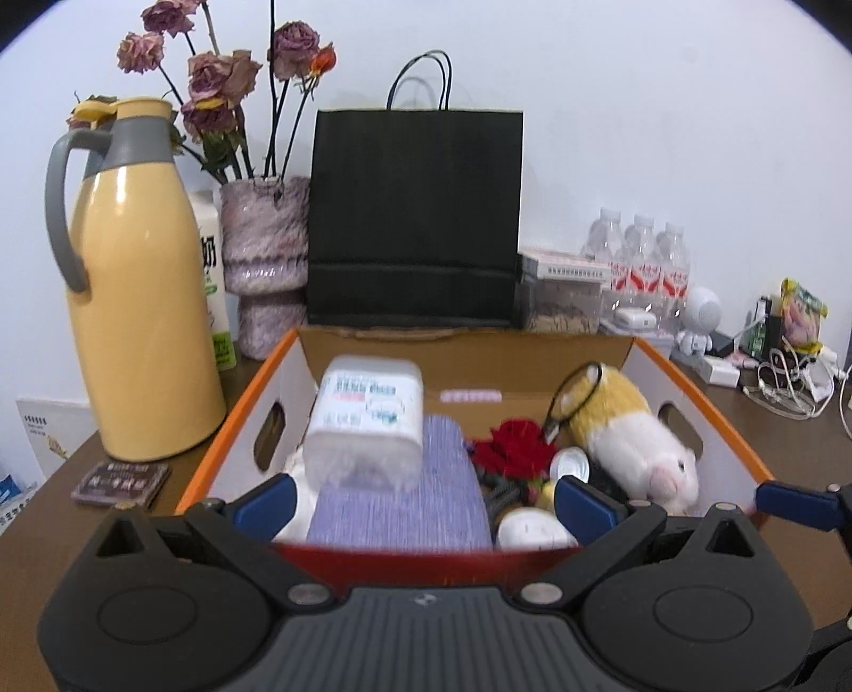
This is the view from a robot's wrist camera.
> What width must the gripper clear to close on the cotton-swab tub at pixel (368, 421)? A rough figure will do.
6 cm.
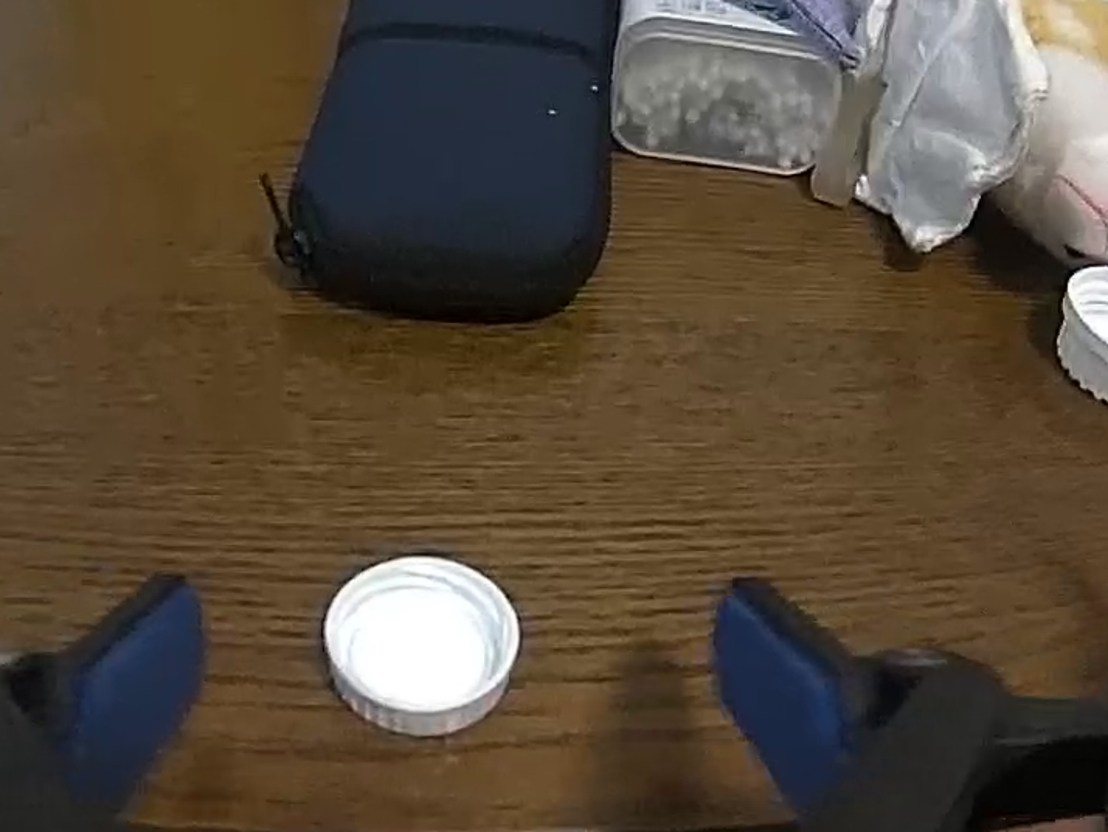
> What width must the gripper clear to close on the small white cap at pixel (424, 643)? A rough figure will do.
3 cm.
